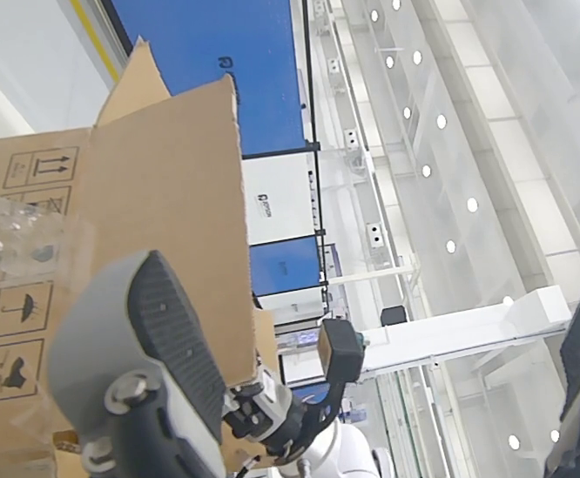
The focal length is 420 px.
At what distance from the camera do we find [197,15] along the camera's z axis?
2.464 meters

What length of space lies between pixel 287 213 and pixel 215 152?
3896 millimetres

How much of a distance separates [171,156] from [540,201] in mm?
5778

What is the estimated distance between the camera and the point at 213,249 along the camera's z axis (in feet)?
0.840

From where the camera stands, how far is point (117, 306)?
0.323 ft

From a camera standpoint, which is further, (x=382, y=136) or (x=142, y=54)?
(x=382, y=136)

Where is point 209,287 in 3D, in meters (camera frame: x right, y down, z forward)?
(-0.044, 0.027, 0.245)

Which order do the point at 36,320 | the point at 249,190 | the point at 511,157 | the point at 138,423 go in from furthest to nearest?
the point at 511,157, the point at 249,190, the point at 36,320, the point at 138,423

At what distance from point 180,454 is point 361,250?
7470mm

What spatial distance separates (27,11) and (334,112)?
6.514 m

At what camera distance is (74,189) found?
32.9 centimetres

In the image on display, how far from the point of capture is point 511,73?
553.2 cm

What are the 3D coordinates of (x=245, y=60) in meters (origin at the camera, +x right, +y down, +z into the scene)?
(-0.268, -1.105, 2.732)

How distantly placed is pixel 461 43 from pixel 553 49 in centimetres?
149.6

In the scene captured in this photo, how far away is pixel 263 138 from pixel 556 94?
3.988 meters

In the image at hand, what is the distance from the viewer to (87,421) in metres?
0.089

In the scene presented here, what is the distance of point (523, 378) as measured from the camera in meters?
5.710

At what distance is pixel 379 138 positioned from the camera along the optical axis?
803.4cm

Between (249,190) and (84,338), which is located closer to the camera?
(84,338)

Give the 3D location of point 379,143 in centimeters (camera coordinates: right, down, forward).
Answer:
(172.5, -186.5, 801.6)

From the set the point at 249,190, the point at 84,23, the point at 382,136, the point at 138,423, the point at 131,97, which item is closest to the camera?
the point at 138,423

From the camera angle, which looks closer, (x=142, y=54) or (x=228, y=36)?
(x=142, y=54)

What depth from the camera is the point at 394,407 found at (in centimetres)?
711.6
